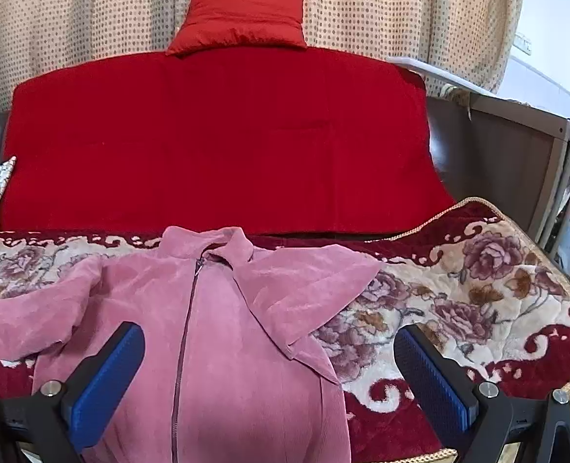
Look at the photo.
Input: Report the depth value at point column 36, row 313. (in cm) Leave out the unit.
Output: 29.3
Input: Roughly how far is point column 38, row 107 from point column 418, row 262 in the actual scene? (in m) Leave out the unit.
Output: 1.206
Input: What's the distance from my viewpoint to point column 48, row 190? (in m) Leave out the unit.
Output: 0.646
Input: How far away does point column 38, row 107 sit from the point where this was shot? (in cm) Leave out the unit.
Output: 66.9
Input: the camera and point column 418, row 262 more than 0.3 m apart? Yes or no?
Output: Yes
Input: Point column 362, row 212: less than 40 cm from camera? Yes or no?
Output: No
